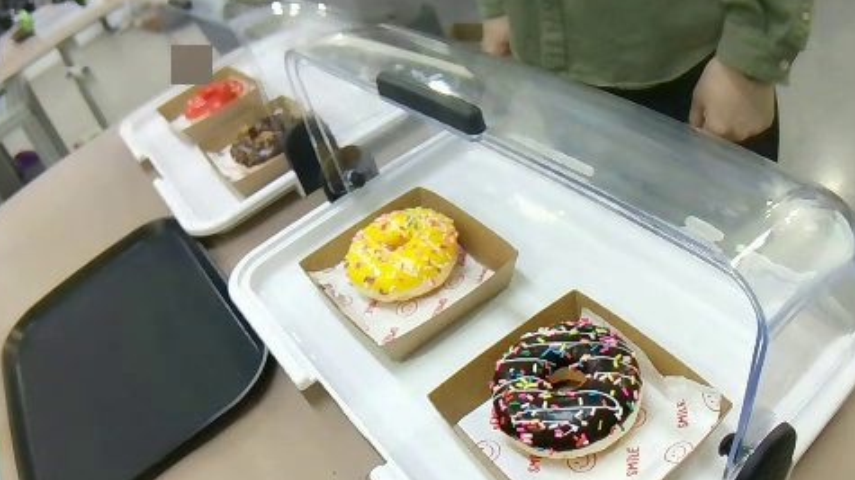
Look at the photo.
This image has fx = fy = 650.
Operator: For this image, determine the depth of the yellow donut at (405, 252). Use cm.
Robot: Depth: 50.5 cm.
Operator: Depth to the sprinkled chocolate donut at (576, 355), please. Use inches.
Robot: Approximately 15.5 in.
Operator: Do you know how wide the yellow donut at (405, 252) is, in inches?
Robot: About 3.6 in.
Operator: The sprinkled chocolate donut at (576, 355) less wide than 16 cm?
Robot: yes
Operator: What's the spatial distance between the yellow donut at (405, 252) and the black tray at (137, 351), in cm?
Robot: It comes to 27.9 cm.
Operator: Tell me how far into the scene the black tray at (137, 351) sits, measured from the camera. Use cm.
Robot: The black tray at (137, 351) sits about 56.9 cm away.
